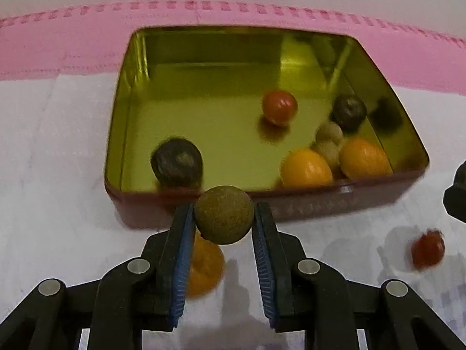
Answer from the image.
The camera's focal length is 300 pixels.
Q: I'm curious how wide the small round brown fruit @ x=224, y=211 is.
A: 2.3cm
Q: Who is nearer to the camera, the gold tray @ x=197, y=83 or the orange @ x=304, y=168?
A: the orange
Q: Can I get the width of the red tomato @ x=280, y=105?
A: 3.0cm
